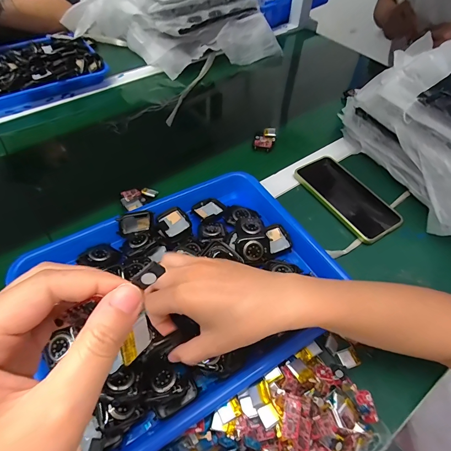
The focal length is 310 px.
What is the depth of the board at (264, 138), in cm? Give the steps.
Edge pixels: (267, 127), (267, 151)
Physical span ≈ 4.2 cm
Span in pixels = 151 − 127 = 24 px
Depth = focal length × physical span ÷ span in pixels = 310 × 4.2 ÷ 24 = 54.2 cm
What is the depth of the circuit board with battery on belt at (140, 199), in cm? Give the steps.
Edge pixels: (121, 205), (157, 191)
Physical span ≈ 5.6 cm
Span in pixels = √((157 − 121)² + (205 − 191)²) = 39 px
Depth = focal length × physical span ÷ span in pixels = 310 × 5.6 ÷ 39 = 44.5 cm
